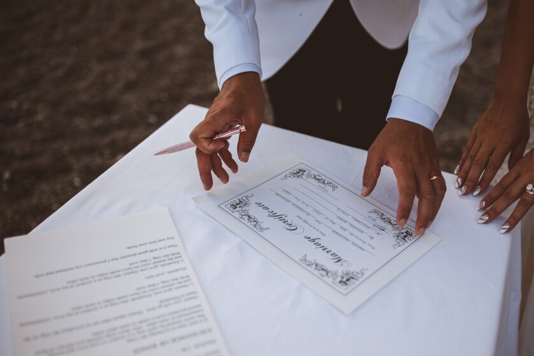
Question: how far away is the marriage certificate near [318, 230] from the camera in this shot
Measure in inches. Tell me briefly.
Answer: 27.0 inches, roughly.

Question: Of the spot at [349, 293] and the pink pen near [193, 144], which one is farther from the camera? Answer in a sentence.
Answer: The pink pen near [193, 144] is further away.

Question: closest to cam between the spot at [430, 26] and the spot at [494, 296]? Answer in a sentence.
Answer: The spot at [494, 296] is nearer.

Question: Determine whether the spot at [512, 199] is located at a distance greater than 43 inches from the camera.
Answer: No.

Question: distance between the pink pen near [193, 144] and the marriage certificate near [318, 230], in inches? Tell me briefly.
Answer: 8.8 inches or so.

